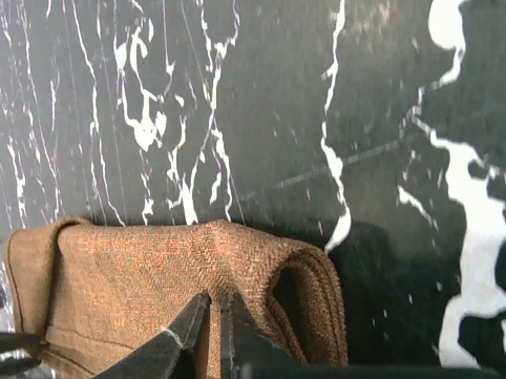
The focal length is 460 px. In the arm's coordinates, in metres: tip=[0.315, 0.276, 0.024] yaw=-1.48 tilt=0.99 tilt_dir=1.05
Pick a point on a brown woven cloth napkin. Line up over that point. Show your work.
Brown woven cloth napkin: at (104, 280)
Where the gripper would land: (216, 301)
Gap right in the image ≈ -0.084 m
Gap up in the image ≈ -0.022 m (measured parallel to the ground, though from here the point appears above the landing spot)
Image right, in the arm's axes = (cos(yaw), sin(yaw)) = (cos(-1.48), sin(-1.48)) = (0.091, -0.996)
Image up, in the arm's axes = (-sin(yaw), cos(yaw)) = (0.996, 0.091)
Move = gap right · image right + gap up · image up = -0.084 · (0.091, -0.996) + (-0.022) · (0.996, 0.091) = (-0.030, 0.082) m
Target = tip + move = (0.315, 0.276) + (-0.030, 0.082) = (0.285, 0.358) m
Length of the move = √((-0.030)² + 0.082²) = 0.087 m
Already lined up (within 0.02 m)? 0.087 ≥ 0.02, so no
